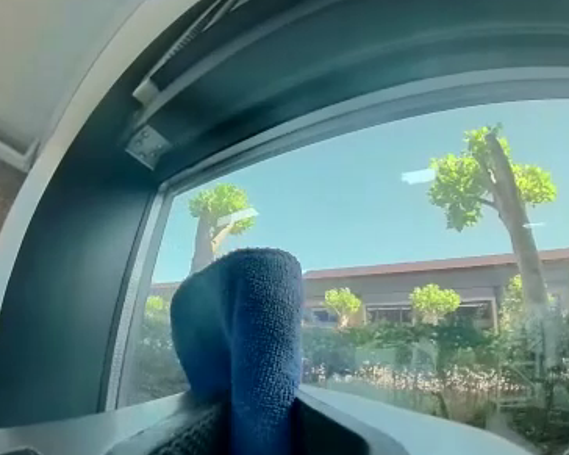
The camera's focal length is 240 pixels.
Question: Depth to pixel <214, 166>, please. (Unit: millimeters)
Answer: Looks like 261 millimeters.

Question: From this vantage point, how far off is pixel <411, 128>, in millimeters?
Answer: 183 millimeters or so.

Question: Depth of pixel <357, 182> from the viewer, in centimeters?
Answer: It's about 19.1 centimeters away.

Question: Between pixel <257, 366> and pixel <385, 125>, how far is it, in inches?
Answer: Estimated: 8.2 inches.

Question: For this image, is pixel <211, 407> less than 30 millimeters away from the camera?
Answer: no

